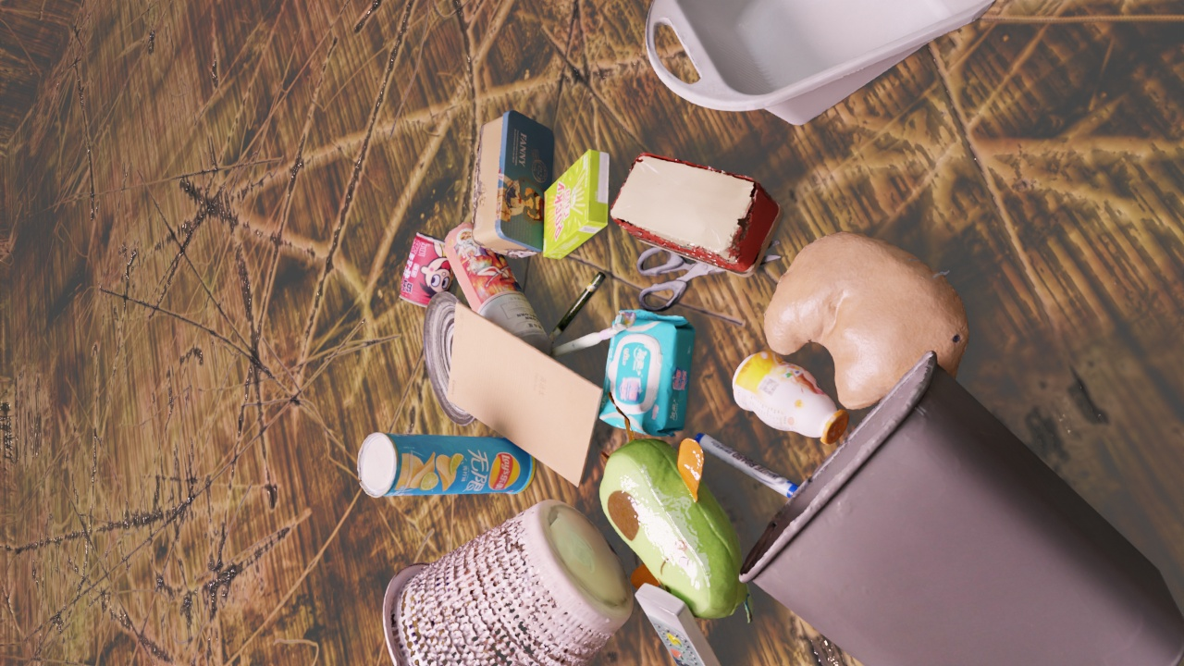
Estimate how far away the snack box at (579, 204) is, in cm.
99.1
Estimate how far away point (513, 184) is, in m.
1.038
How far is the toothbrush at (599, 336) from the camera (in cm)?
95.8
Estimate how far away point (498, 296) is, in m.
1.031
